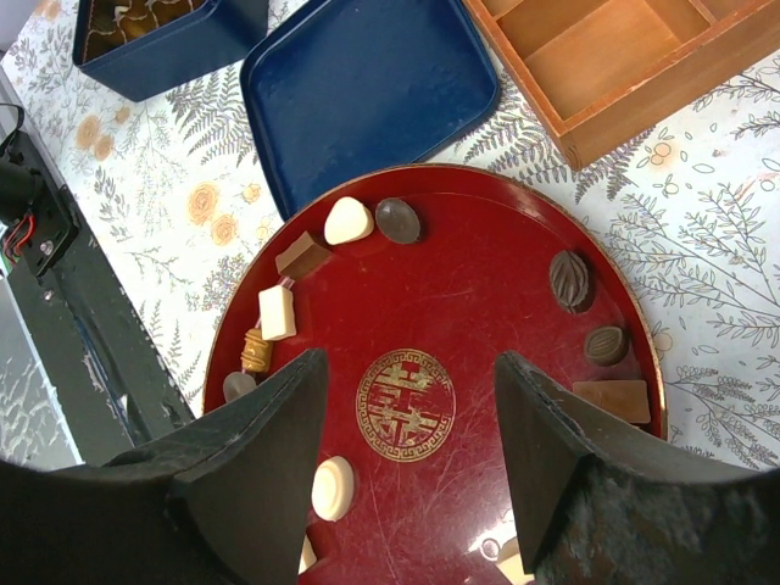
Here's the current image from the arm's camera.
which is closer to the gripper's fingertips, the blue box at (209, 39) or the glossy red plate at (413, 311)? give the object's name. Answer in JSON. -> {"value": "glossy red plate"}
What 3D move in camera directions (left/right, up/down, forward/back) takes the blue box at (209, 39) to the position of the round brown chocolate at (399, 224)? In mm, please. Positive means right and up and forward. Answer in JSON. -> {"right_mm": 163, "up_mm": -172, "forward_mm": -105}
